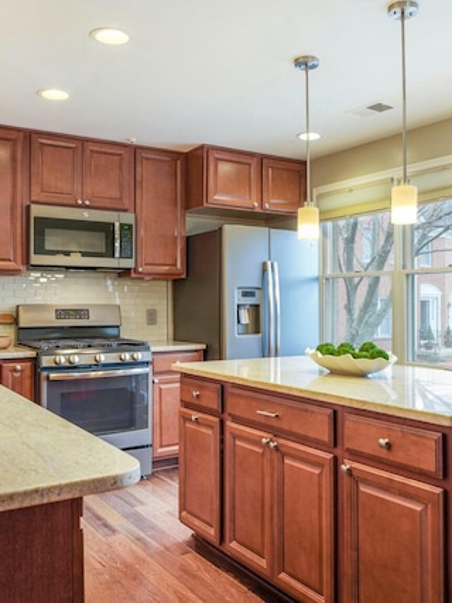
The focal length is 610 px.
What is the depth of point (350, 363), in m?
2.50
